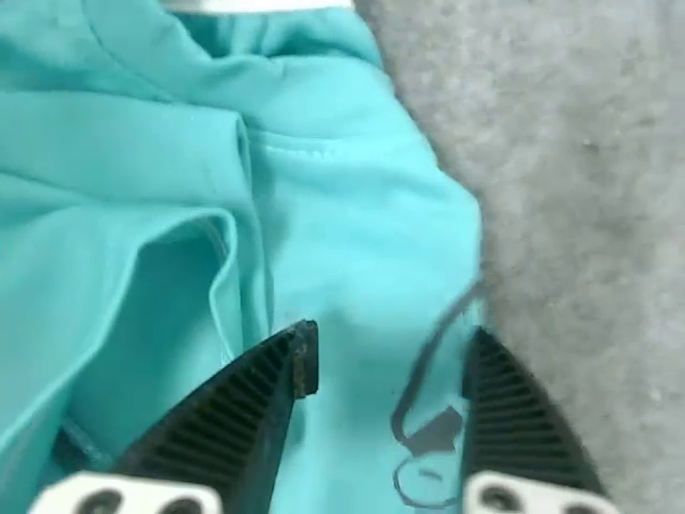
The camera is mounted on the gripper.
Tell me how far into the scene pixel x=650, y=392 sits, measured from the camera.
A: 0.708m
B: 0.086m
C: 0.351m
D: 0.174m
D: 0.174m
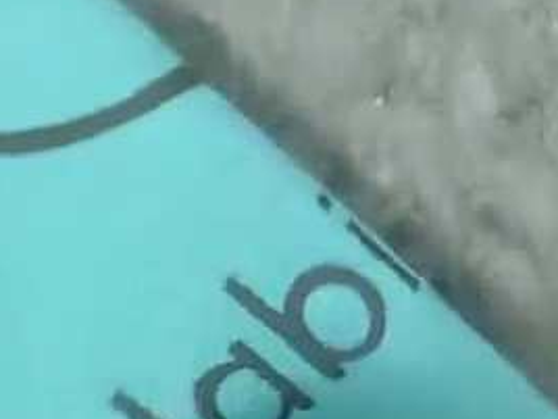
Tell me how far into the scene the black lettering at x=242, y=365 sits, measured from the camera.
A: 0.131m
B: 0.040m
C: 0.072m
A: 0.131m
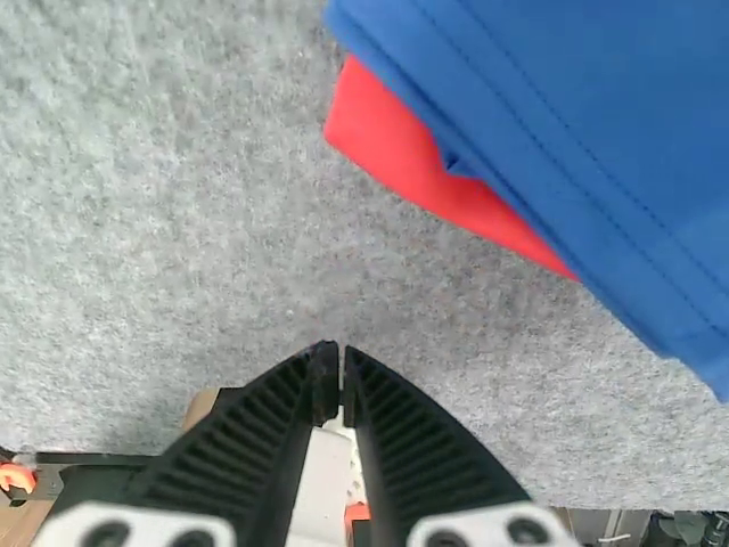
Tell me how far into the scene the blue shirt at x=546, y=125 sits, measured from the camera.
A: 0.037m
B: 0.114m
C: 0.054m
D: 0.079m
B: 0.114m
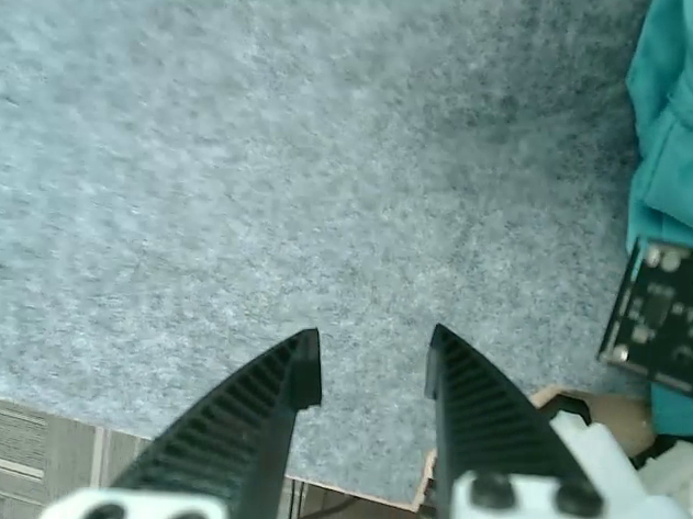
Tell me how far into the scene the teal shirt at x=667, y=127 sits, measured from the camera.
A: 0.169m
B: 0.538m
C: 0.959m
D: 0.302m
A: 0.169m
